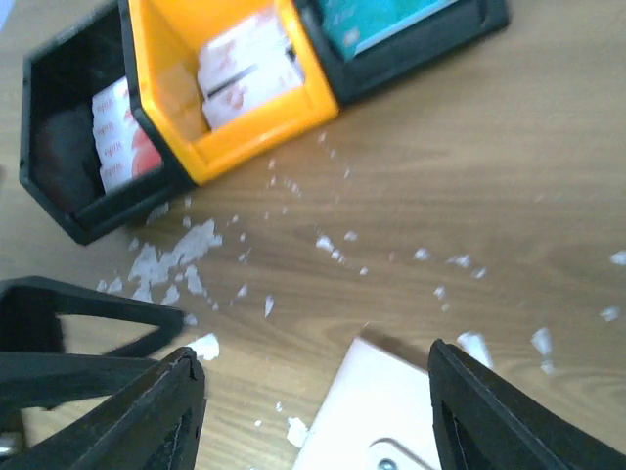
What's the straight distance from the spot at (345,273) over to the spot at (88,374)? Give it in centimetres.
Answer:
16.4 centimetres
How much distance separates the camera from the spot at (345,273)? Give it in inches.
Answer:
10.1 inches
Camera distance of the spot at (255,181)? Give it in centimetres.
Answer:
30.8 centimetres
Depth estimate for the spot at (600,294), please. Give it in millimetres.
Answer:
202 millimetres
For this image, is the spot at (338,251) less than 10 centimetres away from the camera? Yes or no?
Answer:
No
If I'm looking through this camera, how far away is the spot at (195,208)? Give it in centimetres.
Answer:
32.3 centimetres
